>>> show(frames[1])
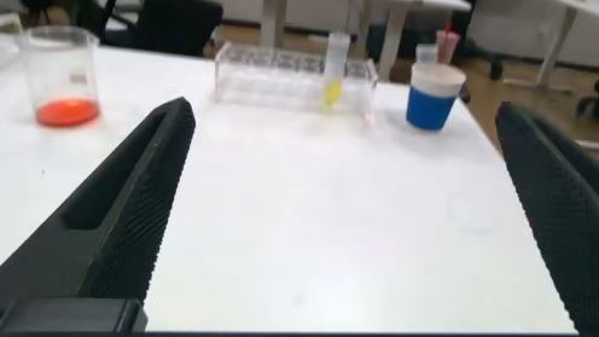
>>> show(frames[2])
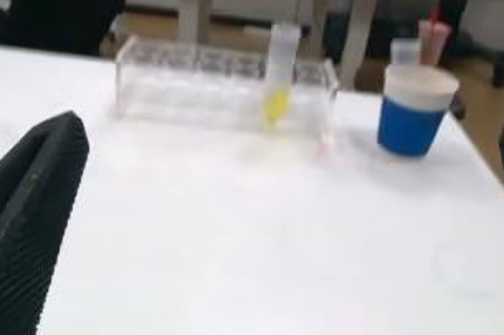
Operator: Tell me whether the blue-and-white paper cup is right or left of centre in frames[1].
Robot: right
